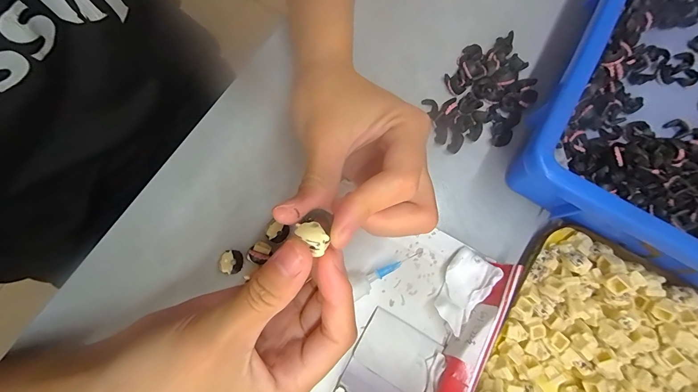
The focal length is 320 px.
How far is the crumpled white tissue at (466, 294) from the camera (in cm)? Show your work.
Edge pixels: (500, 268), (452, 334)
Actual span ~ 5.6 cm
Span in pixels = sqrt((500 - 452)**2 + (334 - 268)**2) = 82 px
Distance = focal length * actual span / span in pixels = 320 * 5.6 / 82 = 21.9 cm
